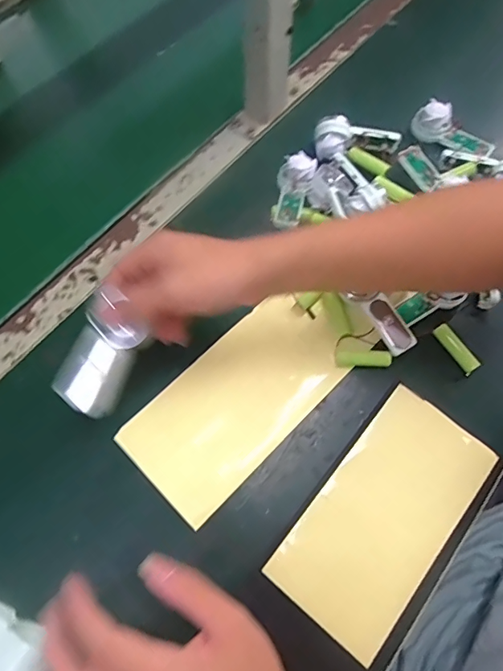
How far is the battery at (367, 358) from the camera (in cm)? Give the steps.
Edges: (334, 358), (392, 359)
True size: about 5.4 cm
Size in the image = sqrt((392 - 334)^2 + (359 - 358)^2) = 58 px
Focal length: about 470 px
Depth = focal length * true size / size in the image = 470 * 5.4 / 58 = 43.8 cm
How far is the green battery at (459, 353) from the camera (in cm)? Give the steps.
Edges: (438, 326), (474, 371)
True size: about 5.4 cm
Size in the image = sqrt((474 - 438)^2 + (371 - 326)^2) = 58 px
Depth = focal length * true size / size in the image = 470 * 5.4 / 58 = 43.8 cm
